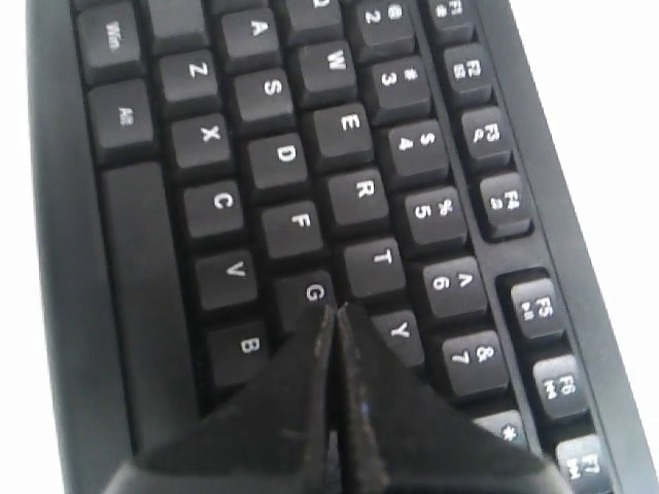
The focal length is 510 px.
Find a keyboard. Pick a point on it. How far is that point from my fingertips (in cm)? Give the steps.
Where the fingertips would meet: pixel (335, 369), depth: about 12.0 cm
Keyboard: pixel (250, 162), depth: about 13.5 cm
Forward = object depth - fingertip depth = 13.5 - 12.0 = 1.5 cm
Right of the fingertips: about -2.2 cm
Down from the fingertips: about -5.1 cm
Distance = sqrt(forward^2 + right^2 + down^2) = sqrt(1.5^2 + (-2.2)^2 + (-5.1)^2) = 5.8 cm
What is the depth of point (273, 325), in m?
0.13
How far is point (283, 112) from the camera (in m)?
0.14
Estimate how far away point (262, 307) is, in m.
0.13
